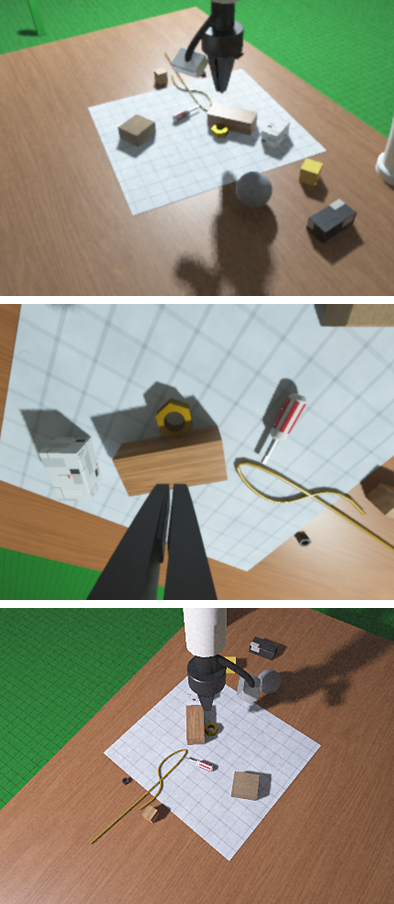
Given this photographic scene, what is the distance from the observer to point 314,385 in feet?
0.66

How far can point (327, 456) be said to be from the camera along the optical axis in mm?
244

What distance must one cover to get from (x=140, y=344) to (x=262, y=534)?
0.29 m

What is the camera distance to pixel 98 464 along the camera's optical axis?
237mm

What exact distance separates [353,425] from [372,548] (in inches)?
9.21

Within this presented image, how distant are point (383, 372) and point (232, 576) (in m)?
0.35

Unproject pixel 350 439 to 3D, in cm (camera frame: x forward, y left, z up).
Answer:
(23.4, -16.7, 1.3)

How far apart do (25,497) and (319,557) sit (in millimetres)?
437

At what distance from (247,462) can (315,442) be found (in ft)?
0.25

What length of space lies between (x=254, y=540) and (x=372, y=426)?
208 millimetres

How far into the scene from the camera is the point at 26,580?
1463mm

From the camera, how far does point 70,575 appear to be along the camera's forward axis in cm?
144.7

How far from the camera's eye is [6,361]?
0.590 ft

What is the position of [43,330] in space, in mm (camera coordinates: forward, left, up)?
(169, 128, 101)

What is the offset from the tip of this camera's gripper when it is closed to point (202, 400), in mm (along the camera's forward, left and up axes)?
(84, -20, 75)

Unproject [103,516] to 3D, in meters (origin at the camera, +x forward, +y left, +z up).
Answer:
(0.279, 0.128, -0.088)

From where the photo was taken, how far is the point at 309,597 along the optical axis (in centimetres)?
40.6

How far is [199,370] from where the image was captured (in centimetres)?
19.1

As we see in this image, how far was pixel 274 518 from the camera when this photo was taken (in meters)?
0.29
